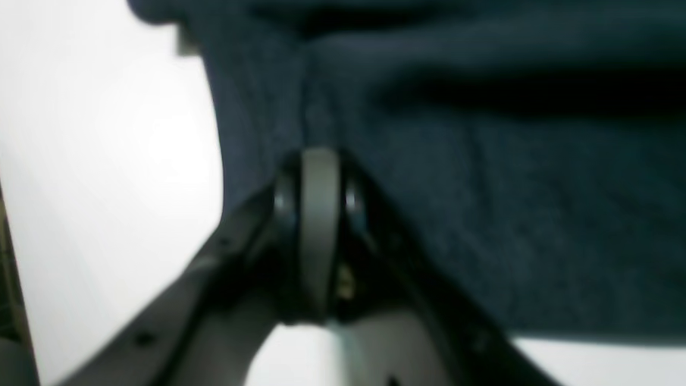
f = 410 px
[request] From the camera's point of view, is the surface at 186,368 more than 10 centimetres away?
[reply] nope
[request] depth from camera for the surface at 159,319
(Unit: centimeters) Use a full sentence.
[reply] The distance between the camera and the surface at 159,319 comes out to 6.2 centimetres.
[request] 2 centimetres — is the surface at 189,384 closer than that to the camera?
[reply] nope
[request] How far away from the viewer does the surface at 461,315 sit? (Unit: centimeters) Use a full sentence.
[reply] The distance between the camera and the surface at 461,315 comes out to 6.9 centimetres.
[request] Please compute the straight-line distance between the surface at 211,280 and the surface at 438,327. (Unit: centimeters) Use a full sentence.
[reply] A straight line from the surface at 211,280 to the surface at 438,327 would be 4.0 centimetres long.
[request] At what distance from the camera does the surface at 438,327 appear? (Unit: centimeters) Use a full sentence.
[reply] The surface at 438,327 sits 6.5 centimetres from the camera.
[request] Quick sanity check: the surface at 211,280 more than 3.3 centimetres out from the camera?
[reply] yep
[request] how far between the surface at 500,366 and the surface at 159,319
(Unit: centimeters) Use a full sentence.
[reply] The direct distance between the surface at 500,366 and the surface at 159,319 works out to 5.2 centimetres.
